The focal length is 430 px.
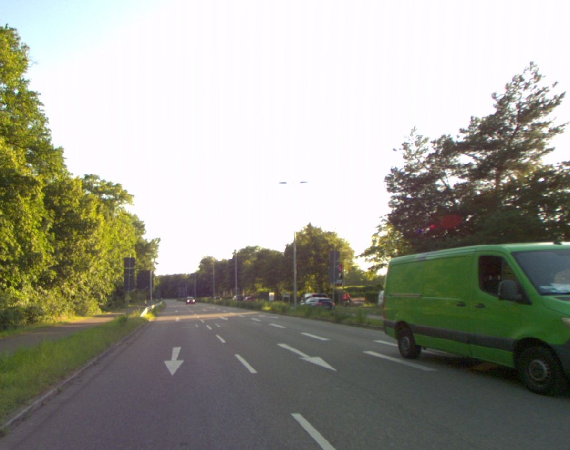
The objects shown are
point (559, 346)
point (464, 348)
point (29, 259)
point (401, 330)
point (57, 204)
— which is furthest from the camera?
point (57, 204)

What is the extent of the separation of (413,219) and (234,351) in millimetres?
23530

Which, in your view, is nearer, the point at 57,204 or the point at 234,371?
the point at 234,371

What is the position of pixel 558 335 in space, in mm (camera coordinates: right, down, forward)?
(3801, 1666, 7192)

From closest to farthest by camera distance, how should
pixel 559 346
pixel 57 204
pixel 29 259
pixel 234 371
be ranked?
1. pixel 559 346
2. pixel 234 371
3. pixel 29 259
4. pixel 57 204

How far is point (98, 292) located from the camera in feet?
124

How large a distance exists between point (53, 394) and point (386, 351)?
312 inches

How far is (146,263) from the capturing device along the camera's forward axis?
243 feet

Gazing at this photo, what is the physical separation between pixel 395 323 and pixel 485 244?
1841cm

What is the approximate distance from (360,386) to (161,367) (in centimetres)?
457

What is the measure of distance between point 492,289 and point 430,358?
3.70m

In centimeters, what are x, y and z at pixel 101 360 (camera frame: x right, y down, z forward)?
(-478, 348, 1029)

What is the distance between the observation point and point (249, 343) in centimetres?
1462

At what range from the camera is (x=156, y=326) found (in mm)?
23099

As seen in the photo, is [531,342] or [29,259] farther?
[29,259]

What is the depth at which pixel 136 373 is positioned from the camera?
8.83m

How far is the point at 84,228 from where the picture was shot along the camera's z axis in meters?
25.5

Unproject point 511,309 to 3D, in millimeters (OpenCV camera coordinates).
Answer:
(3350, 1363, 7585)

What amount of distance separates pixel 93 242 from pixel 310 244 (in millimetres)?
48349

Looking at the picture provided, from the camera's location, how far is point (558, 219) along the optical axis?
27928 mm

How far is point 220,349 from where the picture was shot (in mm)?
12925

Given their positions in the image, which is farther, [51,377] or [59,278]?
[59,278]

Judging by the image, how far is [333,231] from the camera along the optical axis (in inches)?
2874
